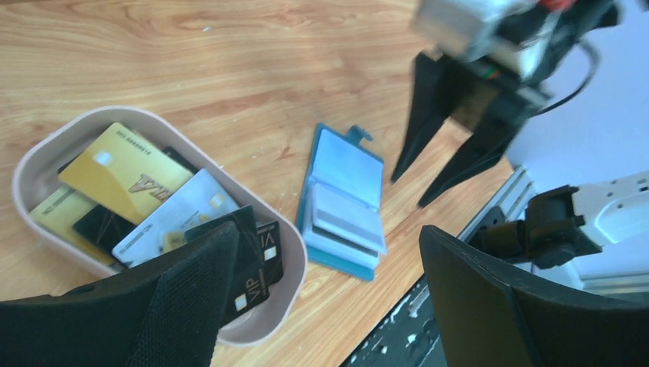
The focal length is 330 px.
From the viewpoint of this shot, is the black card seen at (249, 260) under 0.5 meters away?

yes

Q: distance between the pale card seen at (180, 218) and the black card seen at (249, 260)?

0.060 meters

How far is the gold card seen at (126, 172) from where the picture was taken?

0.225 meters

How far does the camera sit from pixel (544, 212)?

0.429 meters

Give the depth of the pale card seen at (180, 218) relative to the camera.

0.235 meters

What depth does the camera see pixel (204, 262) at?

0.110 meters

